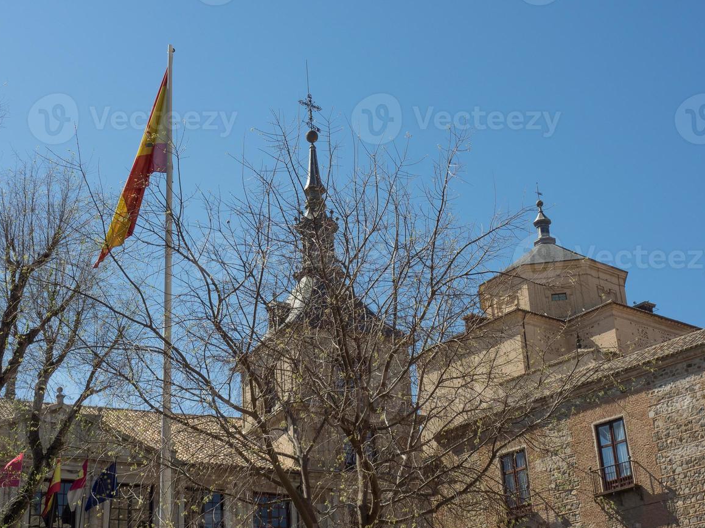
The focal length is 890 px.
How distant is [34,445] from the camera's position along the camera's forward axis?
629 inches

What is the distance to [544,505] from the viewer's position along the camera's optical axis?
2262cm

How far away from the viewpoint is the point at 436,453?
1195cm

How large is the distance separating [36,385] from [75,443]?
959 cm

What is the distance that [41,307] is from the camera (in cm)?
1603

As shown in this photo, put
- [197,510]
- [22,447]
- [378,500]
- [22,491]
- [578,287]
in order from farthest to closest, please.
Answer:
[578,287] → [22,447] → [22,491] → [197,510] → [378,500]

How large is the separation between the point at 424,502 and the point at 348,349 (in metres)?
4.35

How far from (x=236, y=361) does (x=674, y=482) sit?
1279 cm

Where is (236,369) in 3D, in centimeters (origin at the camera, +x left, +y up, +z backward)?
(154, -140, -1173)

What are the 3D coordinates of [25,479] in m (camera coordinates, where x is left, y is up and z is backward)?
(7.68, -5.06, -20.85)

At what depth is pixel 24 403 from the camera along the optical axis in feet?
55.9

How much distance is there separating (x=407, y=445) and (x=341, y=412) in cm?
169

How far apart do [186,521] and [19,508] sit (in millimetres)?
10161

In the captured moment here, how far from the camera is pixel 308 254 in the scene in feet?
39.0

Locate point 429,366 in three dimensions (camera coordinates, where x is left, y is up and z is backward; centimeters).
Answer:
(-111, -148, -1277)

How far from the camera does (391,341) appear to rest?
12.3m

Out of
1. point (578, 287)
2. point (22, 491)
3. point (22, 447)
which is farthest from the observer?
point (578, 287)

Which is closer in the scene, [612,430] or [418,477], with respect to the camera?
[418,477]

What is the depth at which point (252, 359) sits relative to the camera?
38.9 feet

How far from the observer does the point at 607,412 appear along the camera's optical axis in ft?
71.6

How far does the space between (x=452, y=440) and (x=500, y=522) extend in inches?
370

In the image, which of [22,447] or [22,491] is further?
[22,447]

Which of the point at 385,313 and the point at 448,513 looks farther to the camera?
the point at 448,513
